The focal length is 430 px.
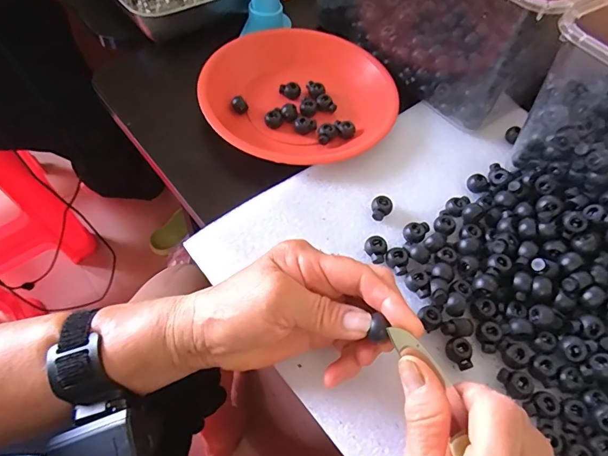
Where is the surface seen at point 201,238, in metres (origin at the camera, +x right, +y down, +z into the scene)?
(-0.083, 0.009, 0.341)

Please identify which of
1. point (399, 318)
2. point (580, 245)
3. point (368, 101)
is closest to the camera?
point (399, 318)

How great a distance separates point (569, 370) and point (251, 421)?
0.788 m

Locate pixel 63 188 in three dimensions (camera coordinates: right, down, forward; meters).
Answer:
(-0.722, -0.118, 1.276)

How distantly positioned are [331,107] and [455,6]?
0.565 feet

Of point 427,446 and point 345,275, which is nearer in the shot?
point 427,446

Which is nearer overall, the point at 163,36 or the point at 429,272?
the point at 429,272

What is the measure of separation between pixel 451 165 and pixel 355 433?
0.256m

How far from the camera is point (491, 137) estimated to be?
0.433m

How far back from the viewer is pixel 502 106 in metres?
0.419

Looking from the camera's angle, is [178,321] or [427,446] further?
[178,321]

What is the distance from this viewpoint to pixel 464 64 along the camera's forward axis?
1.405ft

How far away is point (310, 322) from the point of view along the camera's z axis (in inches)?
9.98

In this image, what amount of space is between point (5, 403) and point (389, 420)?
0.248 metres

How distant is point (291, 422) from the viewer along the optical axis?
953 mm

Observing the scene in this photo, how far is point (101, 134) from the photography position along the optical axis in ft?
2.823

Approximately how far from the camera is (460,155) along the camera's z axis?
415mm

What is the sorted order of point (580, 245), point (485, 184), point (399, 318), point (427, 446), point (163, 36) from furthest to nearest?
point (163, 36) > point (485, 184) > point (580, 245) > point (399, 318) > point (427, 446)

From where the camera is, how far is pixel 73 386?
0.889 feet

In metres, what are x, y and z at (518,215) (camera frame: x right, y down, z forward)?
(0.176, -0.010, 0.350)

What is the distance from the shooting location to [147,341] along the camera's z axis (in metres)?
0.273

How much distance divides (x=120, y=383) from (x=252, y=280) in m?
0.117

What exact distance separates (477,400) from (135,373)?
0.211m
